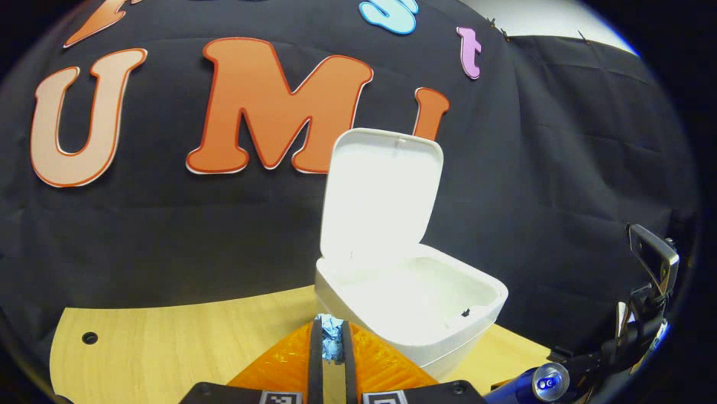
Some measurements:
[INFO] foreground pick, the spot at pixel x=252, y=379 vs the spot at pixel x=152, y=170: spot at pixel x=252, y=379
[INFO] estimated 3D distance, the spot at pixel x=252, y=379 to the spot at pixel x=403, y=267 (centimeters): 33
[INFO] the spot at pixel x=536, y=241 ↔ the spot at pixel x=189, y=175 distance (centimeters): 101
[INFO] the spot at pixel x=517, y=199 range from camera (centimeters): 76
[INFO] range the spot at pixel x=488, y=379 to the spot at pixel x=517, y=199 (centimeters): 67
